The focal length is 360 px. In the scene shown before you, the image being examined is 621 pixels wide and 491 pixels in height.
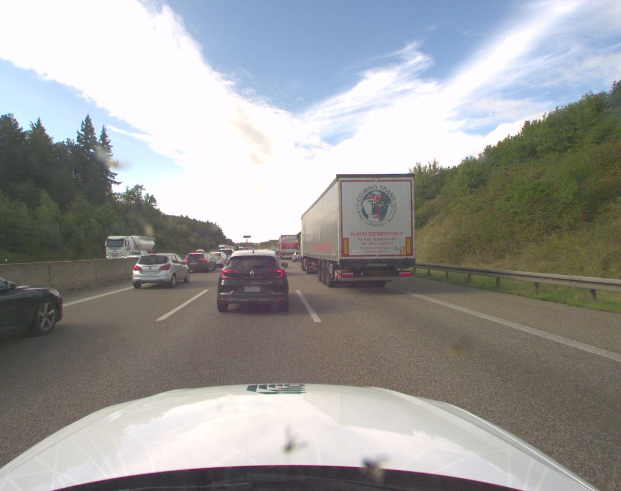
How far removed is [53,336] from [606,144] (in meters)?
33.8

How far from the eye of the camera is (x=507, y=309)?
9.33 m

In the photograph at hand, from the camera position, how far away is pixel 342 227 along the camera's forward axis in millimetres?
12109

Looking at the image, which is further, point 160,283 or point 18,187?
point 18,187

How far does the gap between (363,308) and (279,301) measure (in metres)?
2.39

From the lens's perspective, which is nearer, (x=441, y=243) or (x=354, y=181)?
(x=354, y=181)

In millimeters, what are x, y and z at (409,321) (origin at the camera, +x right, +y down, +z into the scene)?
(2017, 1580, 7739)

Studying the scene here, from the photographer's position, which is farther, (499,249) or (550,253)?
(499,249)

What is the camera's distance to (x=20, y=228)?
40874 mm

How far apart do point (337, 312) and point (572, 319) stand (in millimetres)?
4897

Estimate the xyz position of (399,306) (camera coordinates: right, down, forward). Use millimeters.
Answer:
(2283, 1601, 9744)

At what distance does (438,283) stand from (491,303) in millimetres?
5839

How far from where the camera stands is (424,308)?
9.48 meters

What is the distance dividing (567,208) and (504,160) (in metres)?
22.9

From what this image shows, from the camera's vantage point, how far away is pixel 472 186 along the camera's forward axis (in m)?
37.7

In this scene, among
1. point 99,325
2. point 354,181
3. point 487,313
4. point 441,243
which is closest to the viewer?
point 99,325

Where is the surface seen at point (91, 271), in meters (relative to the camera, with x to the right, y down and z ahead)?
(-10.16, 1.19, 15.42)

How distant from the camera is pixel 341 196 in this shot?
1197 centimetres

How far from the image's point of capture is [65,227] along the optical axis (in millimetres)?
51532

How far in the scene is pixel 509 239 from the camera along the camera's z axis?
2072 cm

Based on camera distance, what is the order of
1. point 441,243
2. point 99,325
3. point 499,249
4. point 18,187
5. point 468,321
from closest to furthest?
point 99,325, point 468,321, point 499,249, point 441,243, point 18,187

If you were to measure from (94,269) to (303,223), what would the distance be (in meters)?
13.3

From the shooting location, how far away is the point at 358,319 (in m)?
7.99
